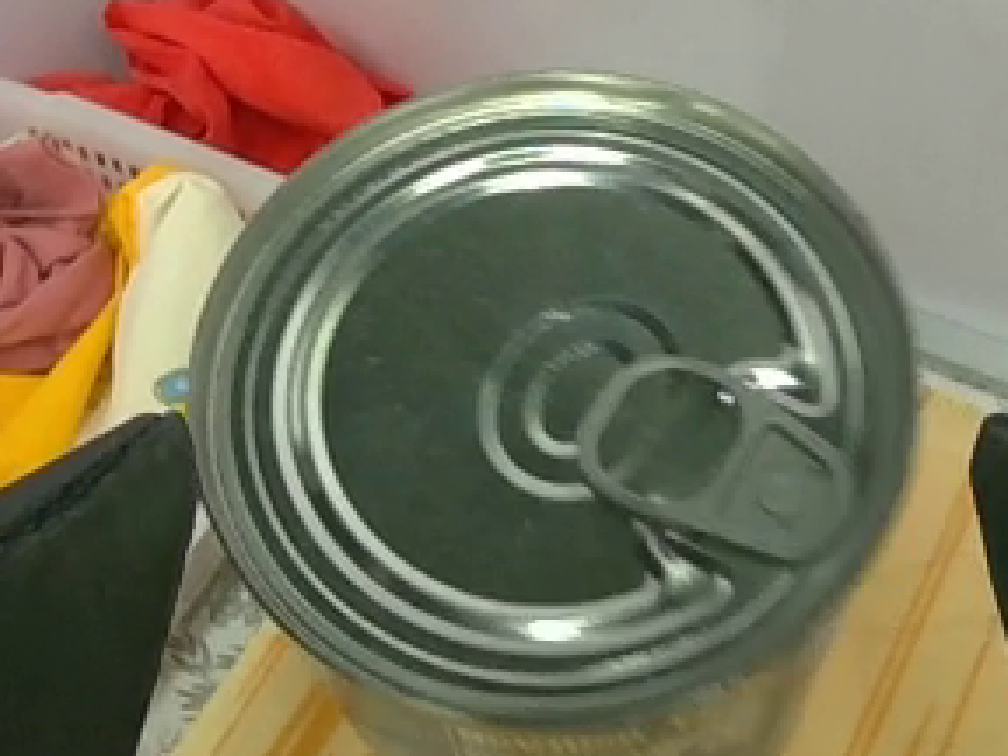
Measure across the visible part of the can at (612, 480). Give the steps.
True span ≈ 8.5 cm
Opposite edges: (212, 290), (847, 592)
Span in the image = √((847 - 212)² + (592 - 290)²) = 703 px
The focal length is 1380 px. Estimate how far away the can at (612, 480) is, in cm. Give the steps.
Distance from the camera = focal length · true span / span in the image = 1380 · 8.5 / 703 = 16.7 cm
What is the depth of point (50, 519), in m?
0.11
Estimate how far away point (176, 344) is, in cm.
55.0
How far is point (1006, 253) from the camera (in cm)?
61.7
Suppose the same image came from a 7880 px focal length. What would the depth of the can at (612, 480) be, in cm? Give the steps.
Distance from the camera = focal length · true span / span in the image = 7880 · 8.5 / 703 = 95.3 cm
